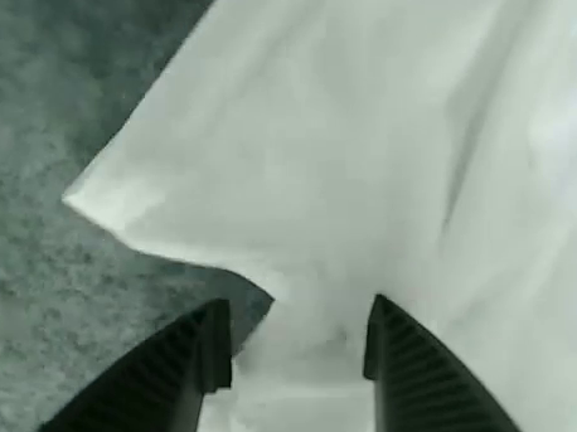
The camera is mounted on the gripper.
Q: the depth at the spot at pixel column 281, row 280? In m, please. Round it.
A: 0.15 metres
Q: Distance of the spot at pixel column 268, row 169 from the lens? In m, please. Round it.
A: 0.14 metres
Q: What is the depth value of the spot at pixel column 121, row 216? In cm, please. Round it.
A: 14 centimetres
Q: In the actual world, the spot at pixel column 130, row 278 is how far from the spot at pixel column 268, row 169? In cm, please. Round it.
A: 6 centimetres
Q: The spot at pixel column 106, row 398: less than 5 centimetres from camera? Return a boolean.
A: false
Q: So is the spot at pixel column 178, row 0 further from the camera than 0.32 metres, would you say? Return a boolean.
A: false
